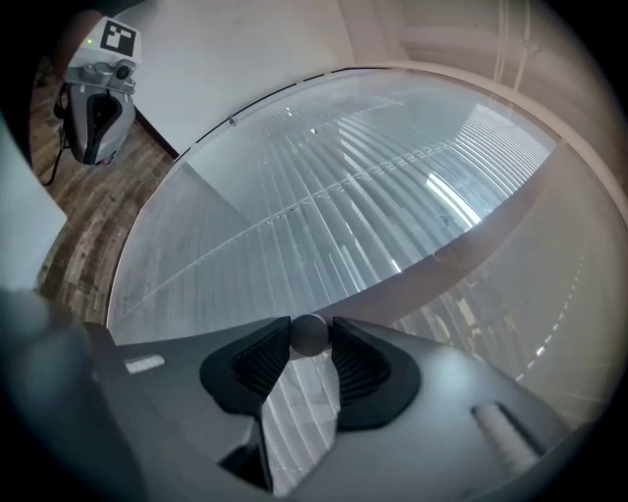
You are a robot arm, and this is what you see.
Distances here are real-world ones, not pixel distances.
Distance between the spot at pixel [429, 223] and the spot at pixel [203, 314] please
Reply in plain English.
It comes to 30.9 centimeters.
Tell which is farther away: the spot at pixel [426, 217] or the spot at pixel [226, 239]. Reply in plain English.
The spot at pixel [226, 239] is the farther one.
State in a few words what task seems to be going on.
Gripping a small round knob
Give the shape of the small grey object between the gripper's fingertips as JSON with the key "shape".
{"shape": "round"}
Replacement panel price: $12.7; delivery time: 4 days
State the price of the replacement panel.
$12.7
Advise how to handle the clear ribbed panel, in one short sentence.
Pull it gently and steadily so the clear panel doesn't crack or get scratched.
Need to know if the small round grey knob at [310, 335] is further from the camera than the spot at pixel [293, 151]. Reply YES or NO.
NO
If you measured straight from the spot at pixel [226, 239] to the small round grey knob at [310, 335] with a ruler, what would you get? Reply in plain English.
~20.6 centimeters
